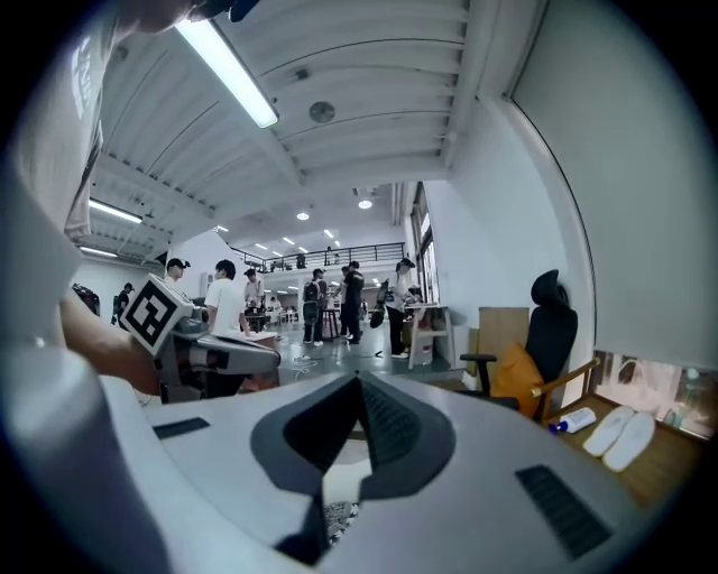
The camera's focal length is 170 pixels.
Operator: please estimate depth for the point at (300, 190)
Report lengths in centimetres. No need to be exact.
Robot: 206 cm
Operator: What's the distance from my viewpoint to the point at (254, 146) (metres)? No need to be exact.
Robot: 1.40 m
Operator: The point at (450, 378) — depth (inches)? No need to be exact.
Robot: 65 in
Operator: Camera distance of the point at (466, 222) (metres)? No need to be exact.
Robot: 1.64 m
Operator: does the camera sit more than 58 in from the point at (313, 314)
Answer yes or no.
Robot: yes
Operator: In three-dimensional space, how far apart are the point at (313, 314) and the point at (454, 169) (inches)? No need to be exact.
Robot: 128 in
